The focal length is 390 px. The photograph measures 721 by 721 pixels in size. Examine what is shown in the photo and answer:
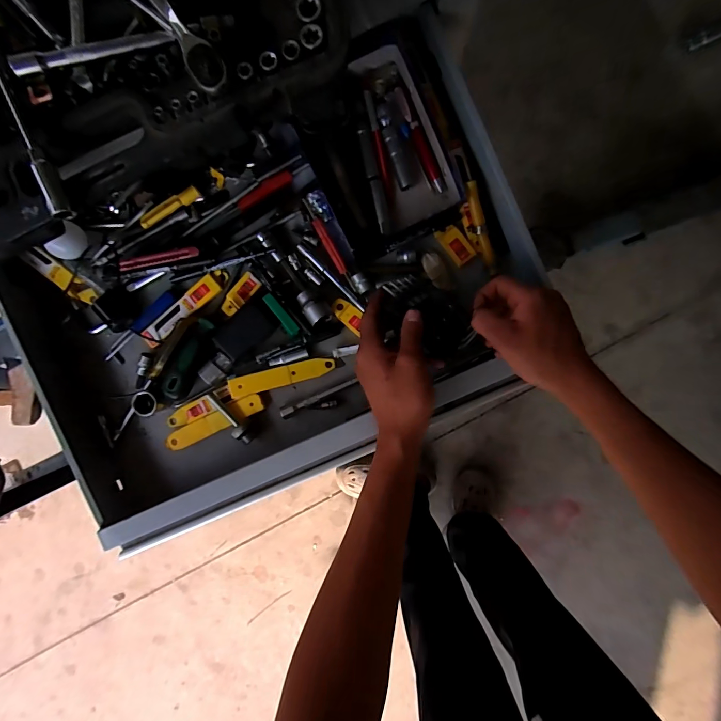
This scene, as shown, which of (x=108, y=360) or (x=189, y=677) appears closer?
(x=108, y=360)

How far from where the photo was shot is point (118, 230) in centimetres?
47.9

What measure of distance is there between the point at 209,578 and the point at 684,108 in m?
1.85

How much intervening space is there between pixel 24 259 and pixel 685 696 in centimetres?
186.1

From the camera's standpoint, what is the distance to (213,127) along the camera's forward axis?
1.005 ft

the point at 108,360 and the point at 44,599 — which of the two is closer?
the point at 108,360

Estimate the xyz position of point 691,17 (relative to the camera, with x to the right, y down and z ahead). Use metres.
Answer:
(0.861, -0.894, 1.008)

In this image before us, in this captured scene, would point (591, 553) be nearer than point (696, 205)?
No

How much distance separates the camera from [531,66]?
3.340 feet

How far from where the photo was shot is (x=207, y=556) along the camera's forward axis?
1.18 m

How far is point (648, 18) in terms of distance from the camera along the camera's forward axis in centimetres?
102.4

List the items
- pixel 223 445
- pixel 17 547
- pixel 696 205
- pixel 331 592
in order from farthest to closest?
pixel 17 547 > pixel 696 205 > pixel 223 445 > pixel 331 592

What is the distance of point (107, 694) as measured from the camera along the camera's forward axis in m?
1.17

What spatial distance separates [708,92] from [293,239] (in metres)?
1.23

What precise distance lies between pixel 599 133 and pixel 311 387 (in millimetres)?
1070

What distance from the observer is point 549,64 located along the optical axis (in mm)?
1021

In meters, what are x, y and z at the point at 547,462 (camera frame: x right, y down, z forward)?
(0.512, 0.280, 1.077)

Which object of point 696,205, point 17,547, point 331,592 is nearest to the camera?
point 331,592

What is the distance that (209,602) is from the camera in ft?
3.88

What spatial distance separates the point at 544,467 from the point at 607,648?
0.60m

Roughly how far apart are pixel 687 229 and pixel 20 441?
162.2 cm

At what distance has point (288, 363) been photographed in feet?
1.54

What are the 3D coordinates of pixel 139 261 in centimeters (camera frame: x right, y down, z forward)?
(-27.0, -12.1, 47.3)
